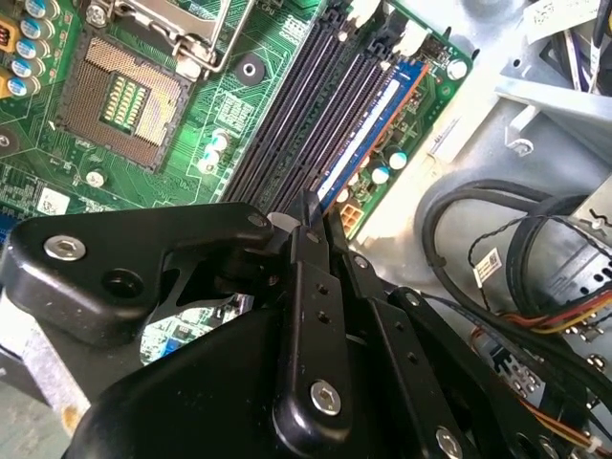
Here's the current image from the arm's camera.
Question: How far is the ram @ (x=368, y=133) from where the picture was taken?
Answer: 15.8cm

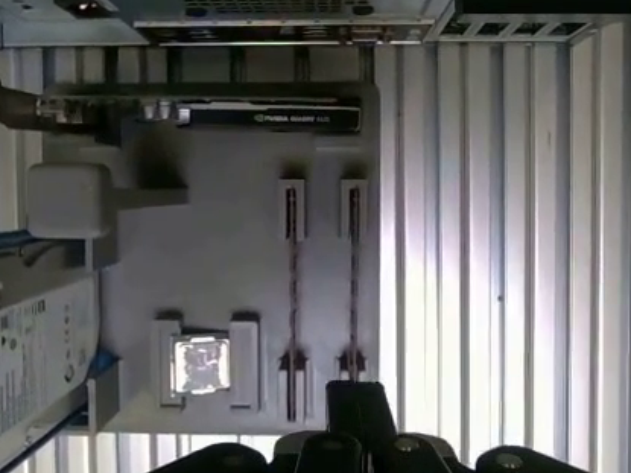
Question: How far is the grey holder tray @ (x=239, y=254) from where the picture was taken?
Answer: 36.5cm

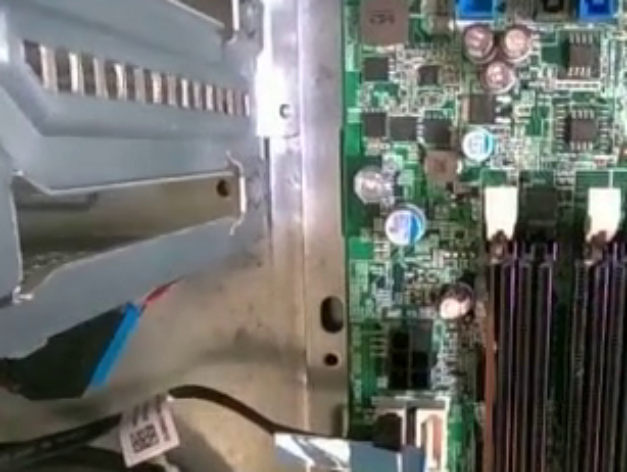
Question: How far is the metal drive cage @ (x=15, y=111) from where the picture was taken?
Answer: 9.4cm

